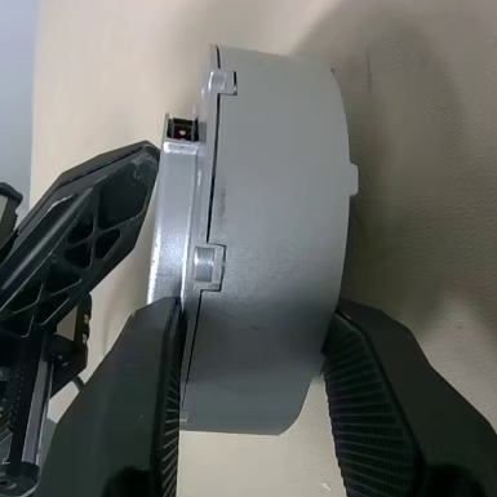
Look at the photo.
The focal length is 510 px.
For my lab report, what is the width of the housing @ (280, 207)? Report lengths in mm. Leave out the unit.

32

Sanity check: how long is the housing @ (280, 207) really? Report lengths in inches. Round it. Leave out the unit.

3

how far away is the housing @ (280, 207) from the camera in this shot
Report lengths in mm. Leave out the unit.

83

